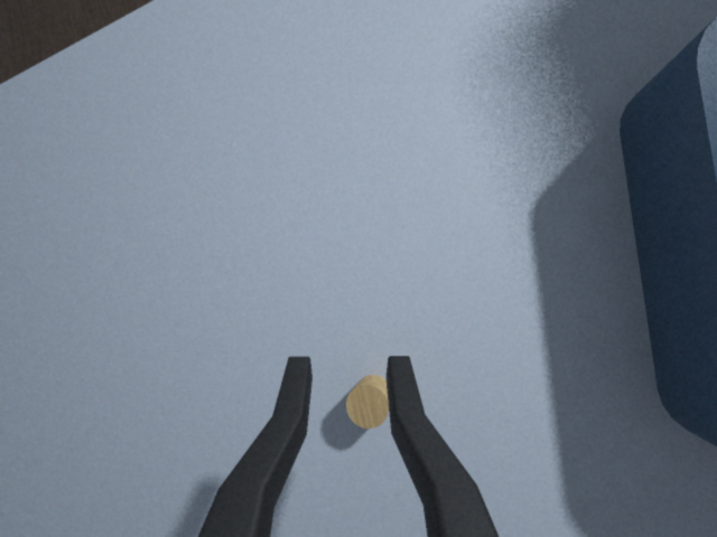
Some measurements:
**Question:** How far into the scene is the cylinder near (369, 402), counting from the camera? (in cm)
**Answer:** 20.0

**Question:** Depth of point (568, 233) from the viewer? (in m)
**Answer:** 0.204

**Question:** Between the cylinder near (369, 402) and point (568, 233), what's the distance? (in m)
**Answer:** 0.157

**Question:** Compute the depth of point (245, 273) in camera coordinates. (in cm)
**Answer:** 24.9

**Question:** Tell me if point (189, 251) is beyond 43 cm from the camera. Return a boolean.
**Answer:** False

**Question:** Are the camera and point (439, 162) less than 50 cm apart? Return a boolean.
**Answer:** True

